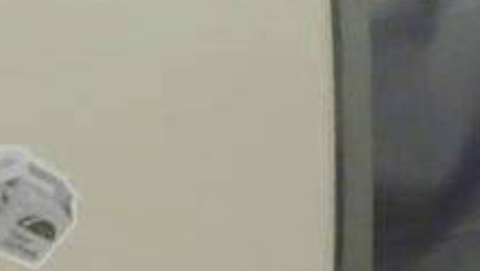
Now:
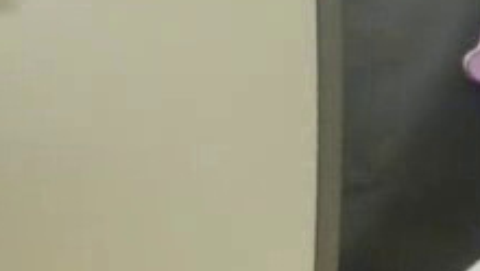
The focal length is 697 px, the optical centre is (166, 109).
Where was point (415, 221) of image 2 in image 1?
out of view
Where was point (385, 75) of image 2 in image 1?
out of view
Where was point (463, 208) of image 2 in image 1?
out of view
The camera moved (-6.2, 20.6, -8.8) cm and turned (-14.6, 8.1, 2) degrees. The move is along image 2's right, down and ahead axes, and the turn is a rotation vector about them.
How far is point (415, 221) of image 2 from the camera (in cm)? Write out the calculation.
Same point in image 1: out of view, so can't triangulate
Estimated depth ≈ 101.6 cm
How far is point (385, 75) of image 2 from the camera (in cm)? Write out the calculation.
Same point in image 1: out of view, so can't triangulate
Estimated depth ≈ 99.6 cm
